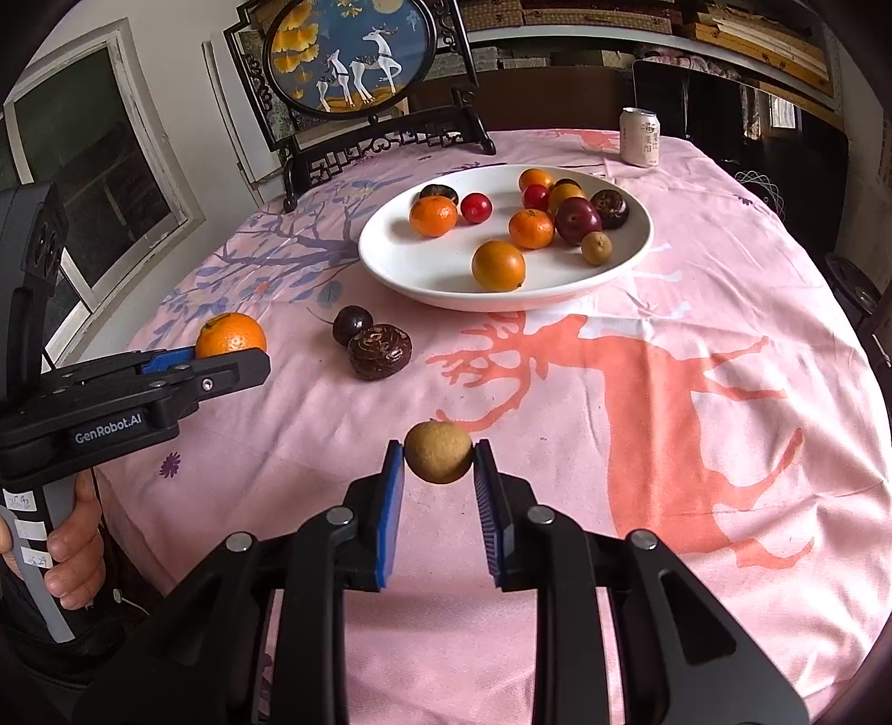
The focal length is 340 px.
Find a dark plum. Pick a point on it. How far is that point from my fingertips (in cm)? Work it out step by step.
Where the fingertips would meet: at (444, 459), depth ≈ 12.9 cm
Dark plum: at (352, 324), depth ≈ 23.0 cm
Ahead = object depth − fingertip depth = 23.0 − 12.9 = 10.1 cm
Right of the fingertips ≈ -6.2 cm
Down from the fingertips ≈ -6.4 cm
Total distance = √(ahead² + right² + down²) = √(10.1² + (-6.2)² + (-6.4)²) = 13.5 cm
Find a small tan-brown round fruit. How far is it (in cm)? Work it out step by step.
Pixel: (439, 452)
Opposite edges: (438, 421), (438, 484)
Apparent size = 484 − 421 = 63 px
Actual size ≈ 2.2 cm
Depth = focal length × actual size ÷ apparent size = 340 × 2.2 ÷ 63 = 11.9 cm
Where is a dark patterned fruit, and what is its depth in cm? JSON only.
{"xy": [380, 352], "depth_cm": 20.6}
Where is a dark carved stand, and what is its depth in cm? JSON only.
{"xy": [384, 139], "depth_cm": 53.5}
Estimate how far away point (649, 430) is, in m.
0.15
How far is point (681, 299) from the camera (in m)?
0.20
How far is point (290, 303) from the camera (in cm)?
30.3
